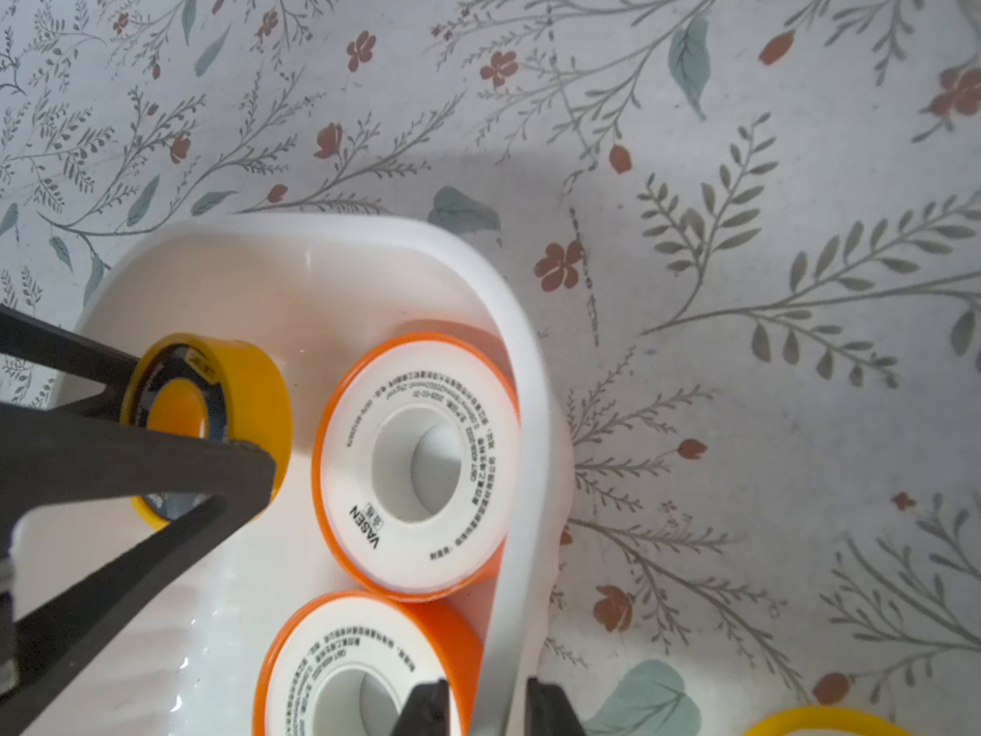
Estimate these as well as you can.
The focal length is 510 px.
Q1. To tow the yellow spool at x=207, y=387 further from the centre of the photo, which side of it should the rope be tied to, right or left?
Options: left | right
A1. left

Q2. Which direction, left or right, would a camera pan that heads toward the yellow spool?
Options: right | left
A2. left

